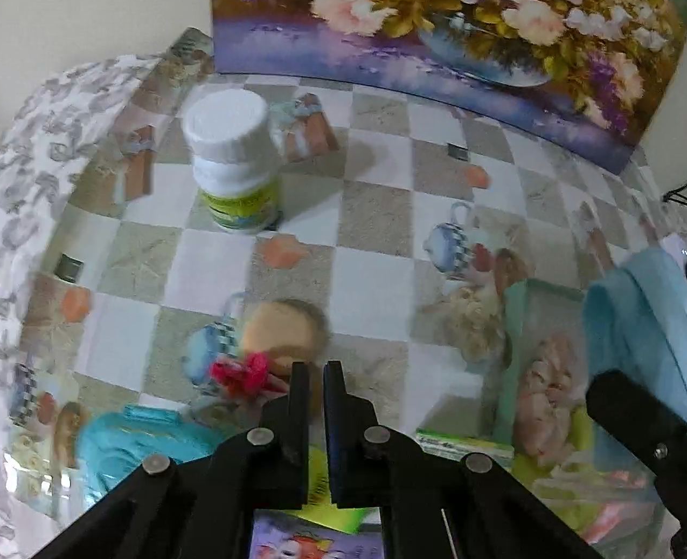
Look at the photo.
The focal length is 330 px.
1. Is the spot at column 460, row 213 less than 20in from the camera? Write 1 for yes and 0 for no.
1
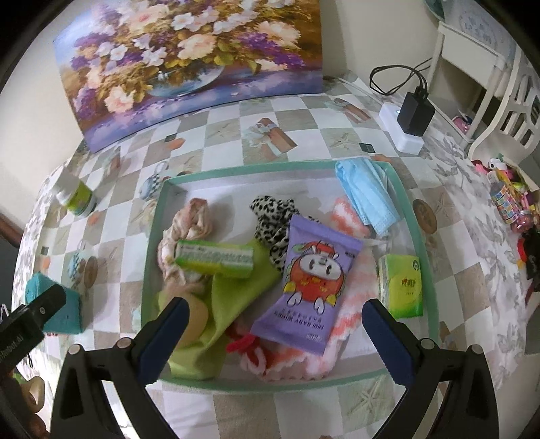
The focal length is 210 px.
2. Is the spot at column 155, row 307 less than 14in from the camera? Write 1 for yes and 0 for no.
1
